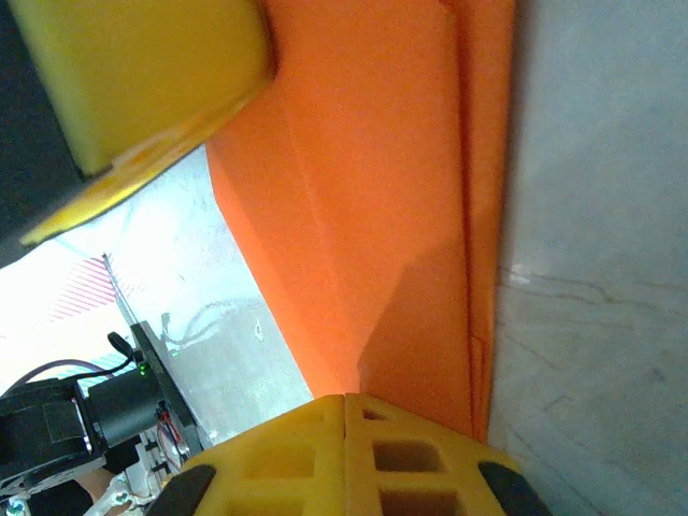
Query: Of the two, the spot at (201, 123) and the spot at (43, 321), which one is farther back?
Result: the spot at (43, 321)
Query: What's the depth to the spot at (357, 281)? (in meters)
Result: roughly 0.078 m
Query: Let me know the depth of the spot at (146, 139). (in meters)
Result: roughly 0.066 m
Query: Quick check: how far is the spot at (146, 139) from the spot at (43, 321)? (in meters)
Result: roughly 0.721 m
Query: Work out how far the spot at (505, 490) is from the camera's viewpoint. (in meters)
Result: roughly 0.056 m
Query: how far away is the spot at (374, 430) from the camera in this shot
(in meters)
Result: roughly 0.073 m
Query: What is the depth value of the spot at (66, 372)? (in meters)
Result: roughly 0.423 m
